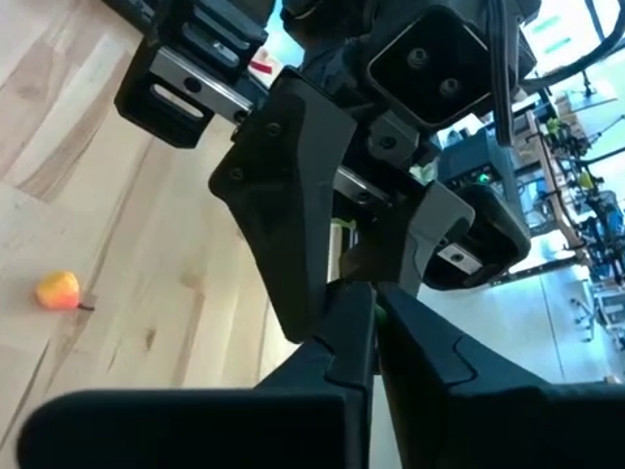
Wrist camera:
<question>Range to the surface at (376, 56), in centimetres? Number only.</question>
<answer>17.0</answer>
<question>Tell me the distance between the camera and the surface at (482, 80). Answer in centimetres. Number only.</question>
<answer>16.4</answer>
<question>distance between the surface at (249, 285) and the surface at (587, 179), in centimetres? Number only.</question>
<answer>378.0</answer>
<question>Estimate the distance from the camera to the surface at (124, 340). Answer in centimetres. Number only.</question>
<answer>41.6</answer>
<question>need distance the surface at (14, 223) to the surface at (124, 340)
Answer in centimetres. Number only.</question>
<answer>13.9</answer>
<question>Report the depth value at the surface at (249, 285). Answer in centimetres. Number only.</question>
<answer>55.3</answer>
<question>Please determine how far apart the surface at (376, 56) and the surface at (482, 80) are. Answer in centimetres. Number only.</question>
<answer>4.3</answer>
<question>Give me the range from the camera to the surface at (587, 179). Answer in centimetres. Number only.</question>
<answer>341.2</answer>
